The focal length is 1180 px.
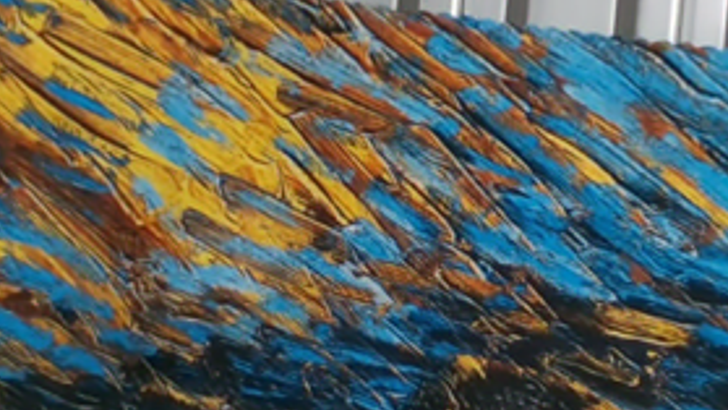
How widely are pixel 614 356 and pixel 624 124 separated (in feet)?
0.281

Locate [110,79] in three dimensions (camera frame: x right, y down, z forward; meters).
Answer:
(-0.094, -0.047, 0.452)

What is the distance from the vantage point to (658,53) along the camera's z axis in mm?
424

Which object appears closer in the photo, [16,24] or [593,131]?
[593,131]

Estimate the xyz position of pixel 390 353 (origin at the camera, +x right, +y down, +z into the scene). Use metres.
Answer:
(0.010, 0.055, 0.437)

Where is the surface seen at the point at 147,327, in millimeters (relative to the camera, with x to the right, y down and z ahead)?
(-81, 46, 448)

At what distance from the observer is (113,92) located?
45.2 centimetres

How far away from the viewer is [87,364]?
450mm

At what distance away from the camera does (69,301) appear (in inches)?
17.80

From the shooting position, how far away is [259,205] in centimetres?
44.5

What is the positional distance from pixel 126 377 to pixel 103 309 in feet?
0.088

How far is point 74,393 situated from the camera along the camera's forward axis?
449 mm

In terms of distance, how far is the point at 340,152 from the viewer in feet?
1.448

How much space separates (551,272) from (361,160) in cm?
8.2

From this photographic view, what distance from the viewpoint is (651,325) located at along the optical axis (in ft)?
1.396

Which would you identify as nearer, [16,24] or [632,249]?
[632,249]

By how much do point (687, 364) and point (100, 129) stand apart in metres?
0.235

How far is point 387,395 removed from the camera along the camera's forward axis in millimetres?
437

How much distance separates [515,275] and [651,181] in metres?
0.061

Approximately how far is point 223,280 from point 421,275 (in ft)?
0.244
